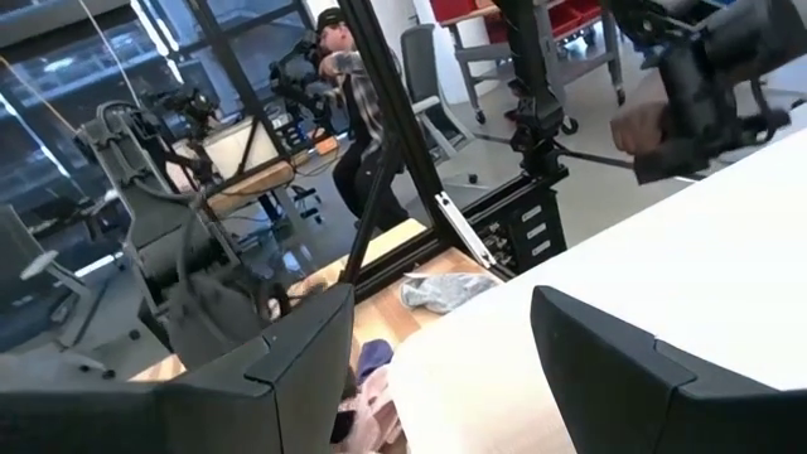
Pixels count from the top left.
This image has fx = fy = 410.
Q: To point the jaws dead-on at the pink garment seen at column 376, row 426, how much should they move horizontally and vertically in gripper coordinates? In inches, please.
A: The in-plane displacement from the gripper axis to the pink garment seen at column 376, row 426 amounts to 1.7 inches left and 11.3 inches down.
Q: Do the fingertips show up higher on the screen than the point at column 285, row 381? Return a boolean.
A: True.
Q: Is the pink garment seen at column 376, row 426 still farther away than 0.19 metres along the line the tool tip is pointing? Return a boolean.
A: True
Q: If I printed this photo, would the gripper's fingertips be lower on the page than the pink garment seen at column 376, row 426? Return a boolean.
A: False.
